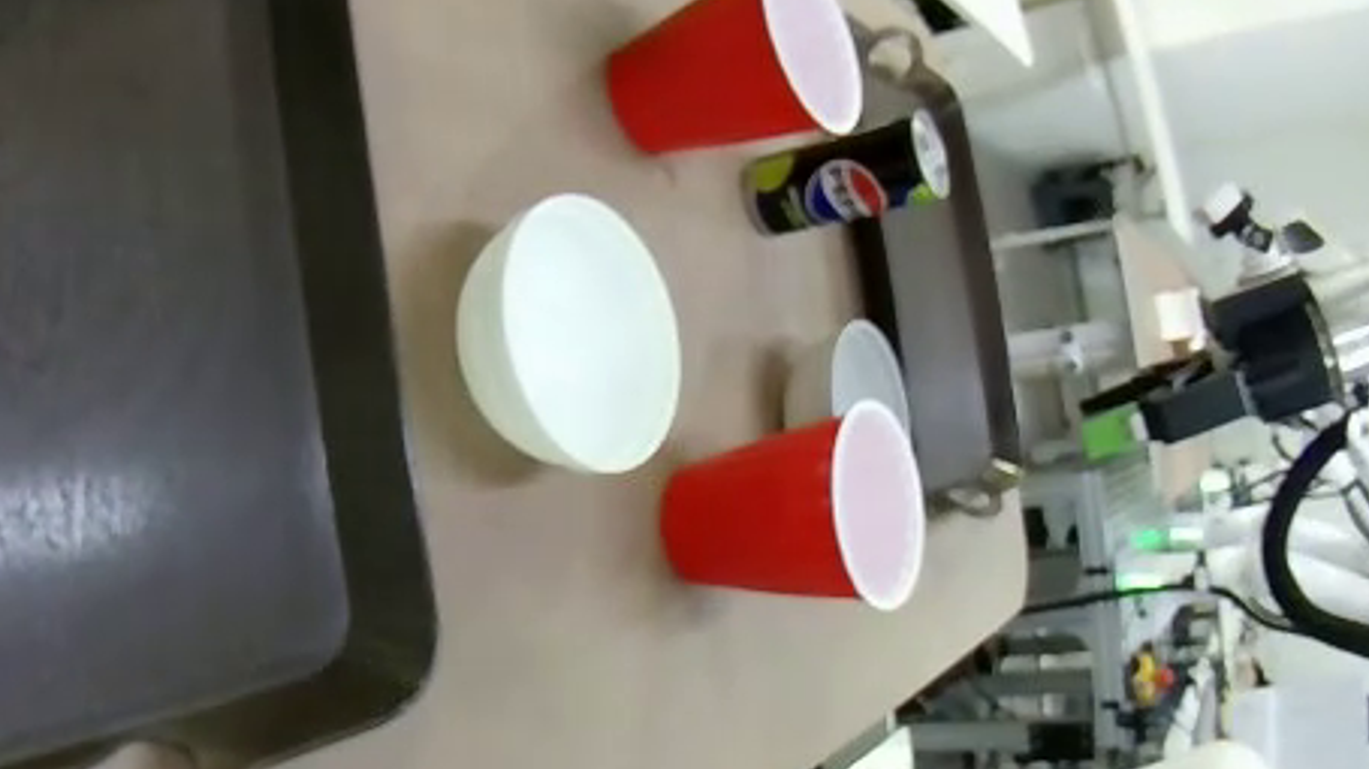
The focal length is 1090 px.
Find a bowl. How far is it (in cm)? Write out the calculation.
Position in the image: (568, 324)
Edges: (569, 194), (569, 468)
Size in pixels = 468 - 194 = 274 px
Physical size ≈ 10.9 cm
Distance = focal length · physical size / size in pixels = 1090 · 10.9 / 274 = 43.4 cm
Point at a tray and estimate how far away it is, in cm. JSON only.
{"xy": [4, 465], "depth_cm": 29.2}
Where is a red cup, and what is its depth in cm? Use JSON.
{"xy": [755, 64], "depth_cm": 44.9}
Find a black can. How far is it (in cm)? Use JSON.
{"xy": [848, 179], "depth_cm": 56.8}
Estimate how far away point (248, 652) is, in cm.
35.5
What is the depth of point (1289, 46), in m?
3.119
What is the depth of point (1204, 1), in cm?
314.1
